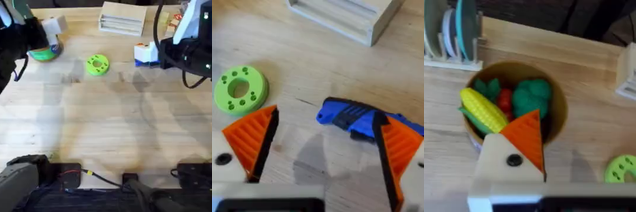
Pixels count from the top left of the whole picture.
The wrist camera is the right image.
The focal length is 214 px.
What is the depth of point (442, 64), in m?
0.381
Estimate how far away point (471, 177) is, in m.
0.319
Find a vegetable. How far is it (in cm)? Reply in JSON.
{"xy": [481, 110], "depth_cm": 24.8}
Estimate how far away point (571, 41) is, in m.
0.503
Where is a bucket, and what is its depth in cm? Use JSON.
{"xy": [514, 101], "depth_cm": 29.8}
